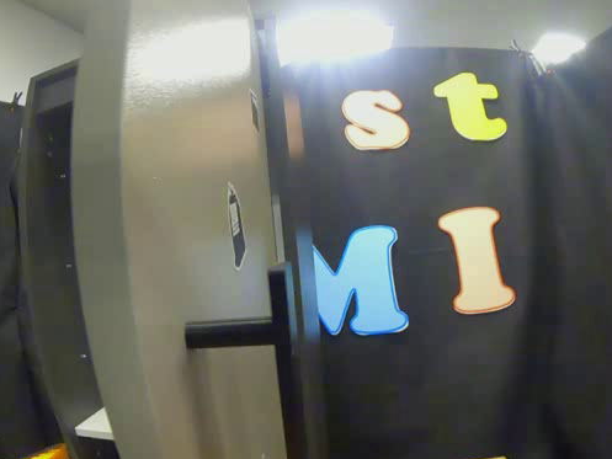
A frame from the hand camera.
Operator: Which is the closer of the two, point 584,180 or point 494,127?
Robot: point 584,180
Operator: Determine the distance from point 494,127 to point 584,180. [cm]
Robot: 30.7
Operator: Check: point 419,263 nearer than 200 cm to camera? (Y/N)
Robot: Y
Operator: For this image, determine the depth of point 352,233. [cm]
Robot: 93.4
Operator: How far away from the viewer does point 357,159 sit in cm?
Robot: 101.4
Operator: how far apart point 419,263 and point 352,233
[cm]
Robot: 17.7
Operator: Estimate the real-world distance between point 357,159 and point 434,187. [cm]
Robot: 21.2
